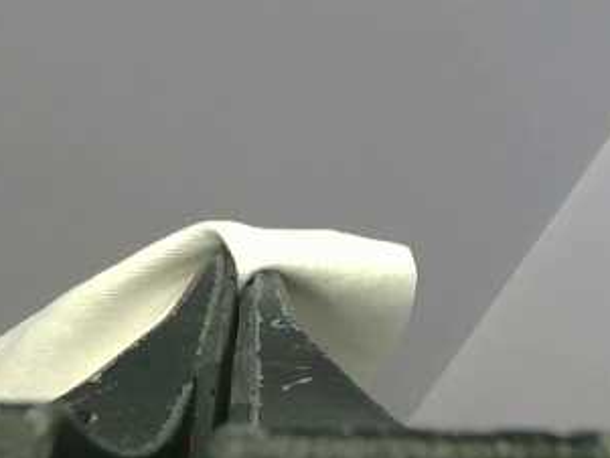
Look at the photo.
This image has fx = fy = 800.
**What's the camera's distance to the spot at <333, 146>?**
0.741 meters

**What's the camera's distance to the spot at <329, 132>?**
0.730 meters

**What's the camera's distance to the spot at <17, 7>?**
0.534 meters

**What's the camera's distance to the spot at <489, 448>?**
0.034 meters

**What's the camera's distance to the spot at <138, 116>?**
0.628 meters

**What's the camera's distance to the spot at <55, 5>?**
0.545 meters

